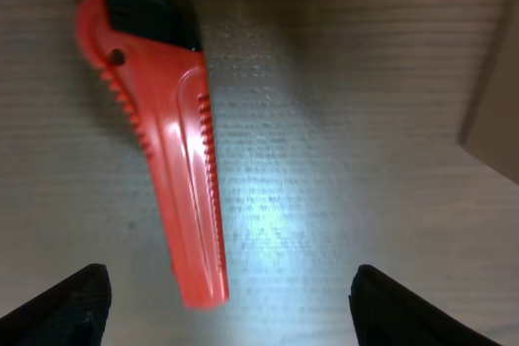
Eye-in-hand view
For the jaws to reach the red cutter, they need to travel 0.025 meters left, 0.065 meters up and 0.029 meters forward.
